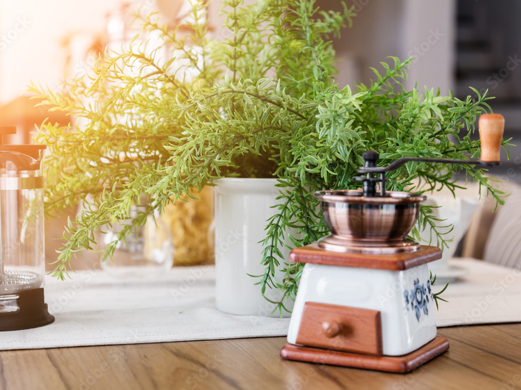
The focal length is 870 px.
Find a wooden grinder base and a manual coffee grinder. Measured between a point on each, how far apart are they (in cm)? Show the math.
Wooden grinder base: at (368, 360), depth ≈ 75.2 cm
Manual coffee grinder: at (372, 274), depth ≈ 75.6 cm
Offset across the image ≈ 7.4 cm
Depth offset = 75.6 - 75.2 = 0.4 cm
Total distance = sqrt(offset across the image^2 + depth offset^2) = sqrt(7.4^2 + 0.4^2) = 7.4 cm
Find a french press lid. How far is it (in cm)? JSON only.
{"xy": [0, 142], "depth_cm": 86.5}
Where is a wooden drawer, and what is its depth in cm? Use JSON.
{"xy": [341, 328], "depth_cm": 75.7}
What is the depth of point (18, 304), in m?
0.874
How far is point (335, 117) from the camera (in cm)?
77.1
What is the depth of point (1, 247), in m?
0.896
